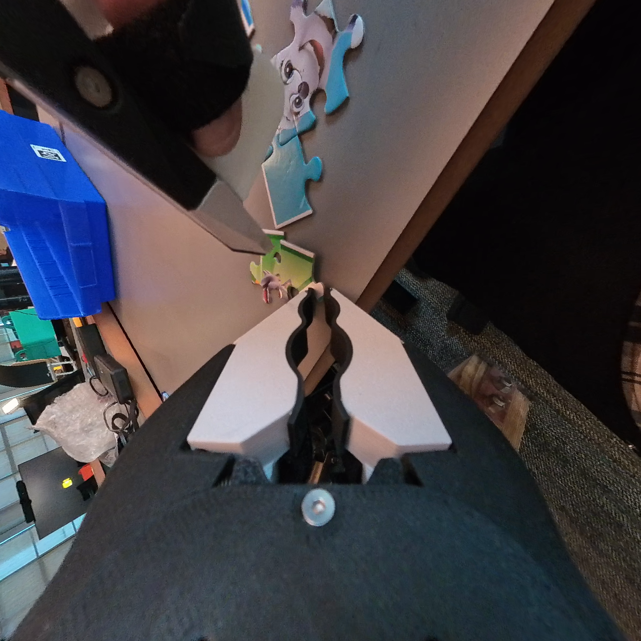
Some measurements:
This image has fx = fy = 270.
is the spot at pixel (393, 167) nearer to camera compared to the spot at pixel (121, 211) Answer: Yes
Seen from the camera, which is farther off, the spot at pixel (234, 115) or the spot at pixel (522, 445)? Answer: spot at pixel (522, 445)
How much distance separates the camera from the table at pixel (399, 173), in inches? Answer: 4.4
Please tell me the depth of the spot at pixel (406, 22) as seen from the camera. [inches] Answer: 3.8
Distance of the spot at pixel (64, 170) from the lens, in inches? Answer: 15.3
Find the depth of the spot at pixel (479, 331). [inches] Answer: 29.7
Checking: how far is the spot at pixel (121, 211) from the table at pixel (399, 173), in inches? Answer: 15.0
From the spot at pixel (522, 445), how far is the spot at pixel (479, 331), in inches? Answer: 14.0
